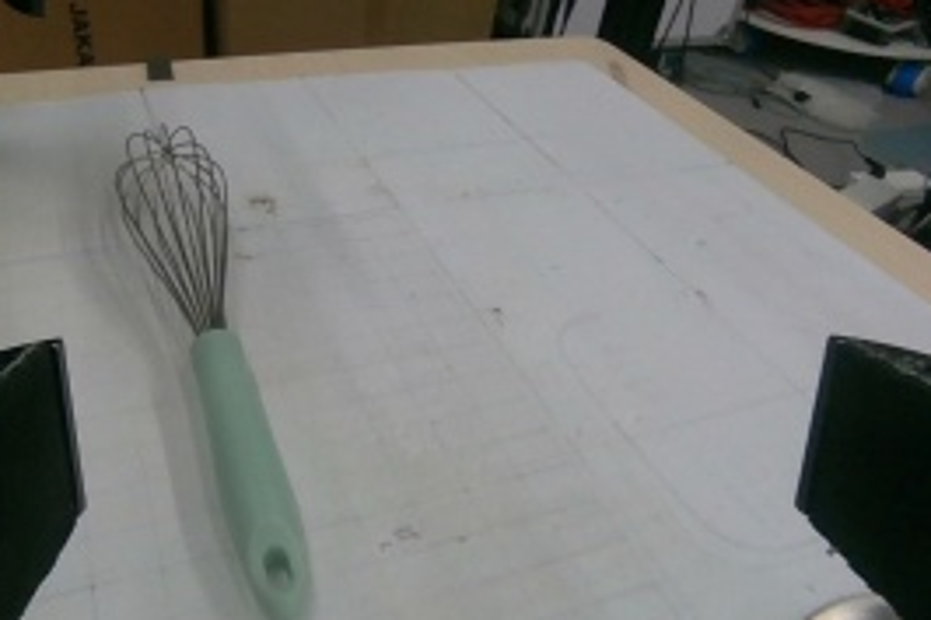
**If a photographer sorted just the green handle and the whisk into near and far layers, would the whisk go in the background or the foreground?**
the background

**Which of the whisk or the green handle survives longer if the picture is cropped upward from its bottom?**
the whisk

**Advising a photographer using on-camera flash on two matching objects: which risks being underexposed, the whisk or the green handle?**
the whisk

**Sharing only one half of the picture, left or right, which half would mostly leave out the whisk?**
right

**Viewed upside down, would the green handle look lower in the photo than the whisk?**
no

